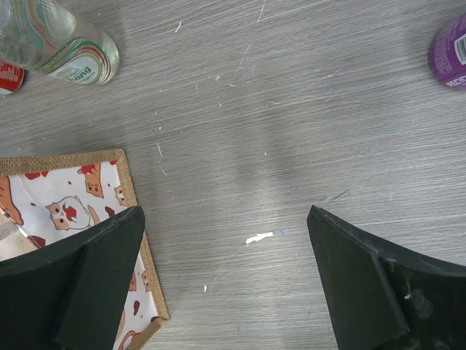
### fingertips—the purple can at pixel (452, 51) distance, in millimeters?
218 millimeters

